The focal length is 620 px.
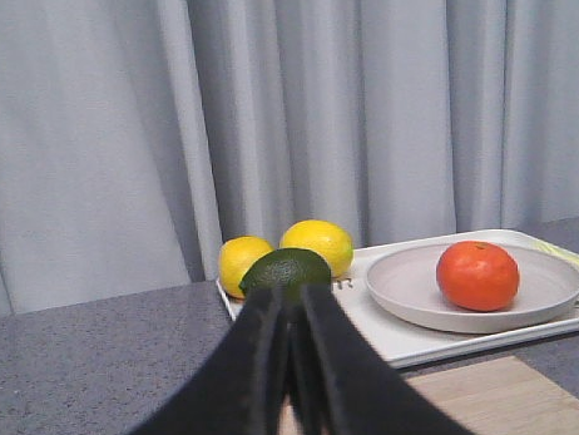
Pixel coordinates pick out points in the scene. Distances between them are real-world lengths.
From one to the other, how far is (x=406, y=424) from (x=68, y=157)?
0.61m

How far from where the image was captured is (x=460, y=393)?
0.42m

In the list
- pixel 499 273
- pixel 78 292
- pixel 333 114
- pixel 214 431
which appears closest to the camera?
pixel 214 431

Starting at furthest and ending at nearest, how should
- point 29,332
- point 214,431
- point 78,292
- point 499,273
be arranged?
point 78,292, point 29,332, point 499,273, point 214,431

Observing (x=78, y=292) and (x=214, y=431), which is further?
(x=78, y=292)

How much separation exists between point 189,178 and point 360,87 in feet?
0.77

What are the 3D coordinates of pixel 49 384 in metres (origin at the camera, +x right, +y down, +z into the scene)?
(-0.190, 0.131, 0.500)

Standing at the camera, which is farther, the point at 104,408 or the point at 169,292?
the point at 169,292

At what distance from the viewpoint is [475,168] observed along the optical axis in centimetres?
79.2

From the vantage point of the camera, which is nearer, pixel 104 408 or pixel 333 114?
pixel 104 408

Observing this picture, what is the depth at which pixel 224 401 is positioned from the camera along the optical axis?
7.6cm

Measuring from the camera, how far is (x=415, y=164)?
0.76 m

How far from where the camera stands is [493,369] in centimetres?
44.3

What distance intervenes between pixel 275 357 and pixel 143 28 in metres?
0.61

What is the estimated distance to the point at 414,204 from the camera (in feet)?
2.55

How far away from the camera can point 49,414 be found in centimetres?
45.7

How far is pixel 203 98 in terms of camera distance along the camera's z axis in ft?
2.24

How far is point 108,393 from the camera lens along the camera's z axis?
1.576ft

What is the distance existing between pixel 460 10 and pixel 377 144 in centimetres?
19.5

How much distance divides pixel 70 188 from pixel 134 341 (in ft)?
0.59

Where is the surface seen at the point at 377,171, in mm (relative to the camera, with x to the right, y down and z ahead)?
(111, -58, 772)

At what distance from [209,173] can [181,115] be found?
7.1cm

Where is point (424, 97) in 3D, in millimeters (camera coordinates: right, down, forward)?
(163, -146, 743)
